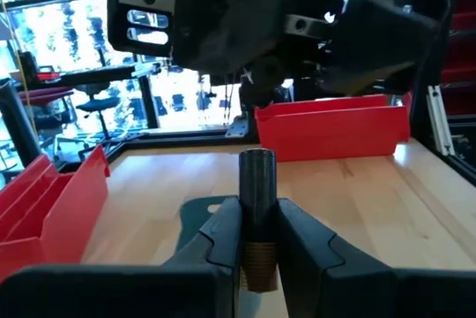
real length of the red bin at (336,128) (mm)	289
